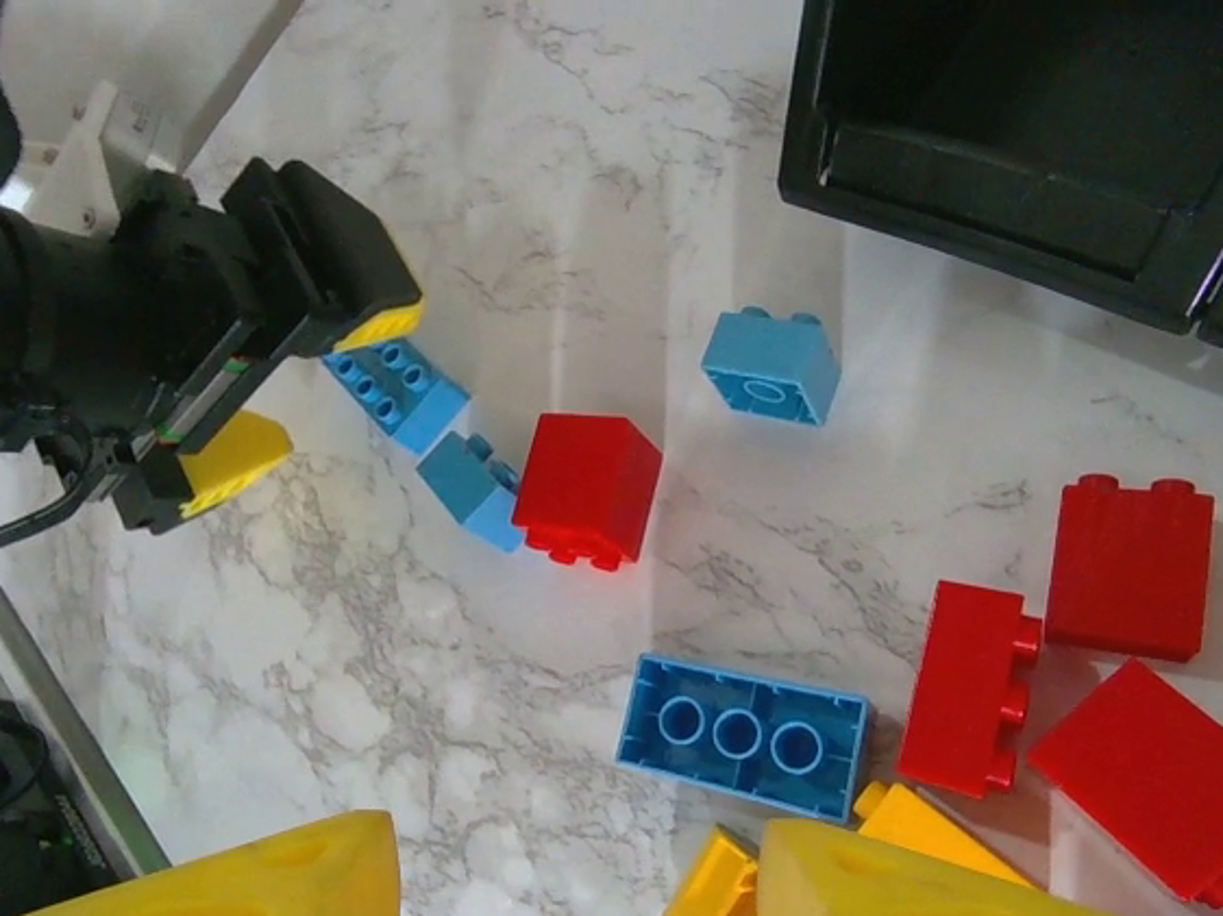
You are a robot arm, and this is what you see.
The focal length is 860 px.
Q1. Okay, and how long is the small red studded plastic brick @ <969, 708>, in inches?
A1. Around 1.9 inches

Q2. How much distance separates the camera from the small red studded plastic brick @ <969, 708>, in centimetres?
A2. Around 19.5 centimetres

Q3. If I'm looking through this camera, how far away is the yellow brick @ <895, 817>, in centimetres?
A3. Around 19.5 centimetres

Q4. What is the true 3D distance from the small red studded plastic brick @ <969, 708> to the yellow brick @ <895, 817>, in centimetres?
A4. Around 3.0 centimetres

